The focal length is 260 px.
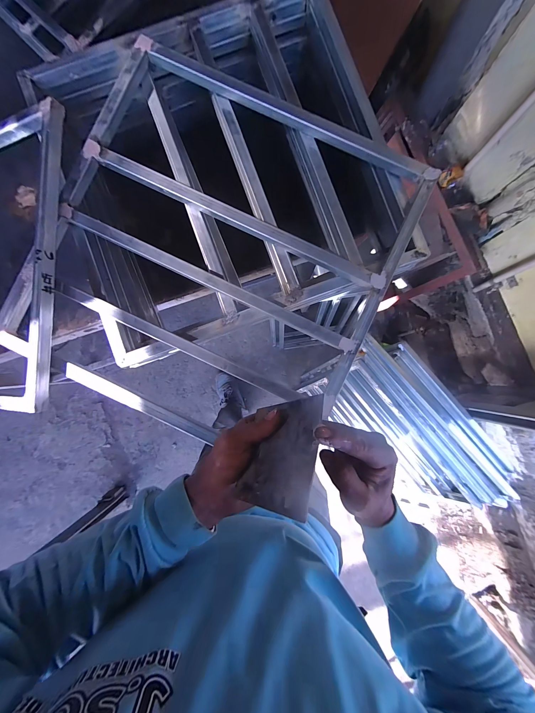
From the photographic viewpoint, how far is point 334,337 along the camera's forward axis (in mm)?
414

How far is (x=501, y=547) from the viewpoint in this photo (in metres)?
1.184

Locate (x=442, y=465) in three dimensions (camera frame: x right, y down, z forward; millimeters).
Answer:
(545, 339, 814)

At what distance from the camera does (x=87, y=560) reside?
0.863ft

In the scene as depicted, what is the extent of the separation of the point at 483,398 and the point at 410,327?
0.398 m

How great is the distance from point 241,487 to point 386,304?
3.388 feet

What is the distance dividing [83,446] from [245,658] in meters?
1.471

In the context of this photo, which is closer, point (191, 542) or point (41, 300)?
point (191, 542)

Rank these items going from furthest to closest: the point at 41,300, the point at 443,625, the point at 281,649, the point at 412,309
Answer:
the point at 412,309 → the point at 41,300 → the point at 443,625 → the point at 281,649

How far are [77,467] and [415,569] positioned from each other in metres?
1.577

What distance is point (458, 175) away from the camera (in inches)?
29.74

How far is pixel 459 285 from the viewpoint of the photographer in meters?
0.992

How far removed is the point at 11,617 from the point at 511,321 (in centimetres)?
124.2

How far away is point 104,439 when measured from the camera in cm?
131.6

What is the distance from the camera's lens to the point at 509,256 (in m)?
0.783

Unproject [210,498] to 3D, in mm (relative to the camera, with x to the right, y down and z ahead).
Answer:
(-62, 153, 281)

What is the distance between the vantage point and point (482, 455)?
77.7cm

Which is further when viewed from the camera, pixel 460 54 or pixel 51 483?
pixel 51 483

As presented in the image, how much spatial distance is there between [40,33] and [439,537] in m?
2.232

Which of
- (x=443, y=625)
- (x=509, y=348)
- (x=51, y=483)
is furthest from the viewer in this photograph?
(x=51, y=483)

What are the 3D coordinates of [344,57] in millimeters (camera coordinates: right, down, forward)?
(135, -527, 459)

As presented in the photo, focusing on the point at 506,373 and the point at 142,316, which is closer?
the point at 142,316

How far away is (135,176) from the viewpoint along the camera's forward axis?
427mm
